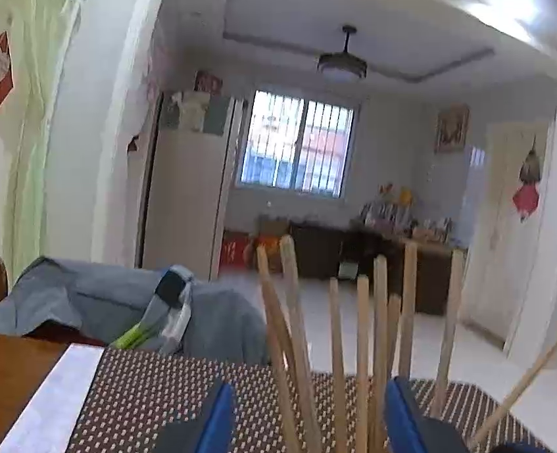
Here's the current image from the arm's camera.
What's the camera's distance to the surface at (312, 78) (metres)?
approx. 4.89 m

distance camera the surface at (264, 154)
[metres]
approx. 4.90 m

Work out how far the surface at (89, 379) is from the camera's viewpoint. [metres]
approx. 0.44 m

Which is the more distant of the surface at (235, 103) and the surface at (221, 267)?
the surface at (221, 267)

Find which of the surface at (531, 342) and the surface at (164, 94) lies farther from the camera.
the surface at (164, 94)

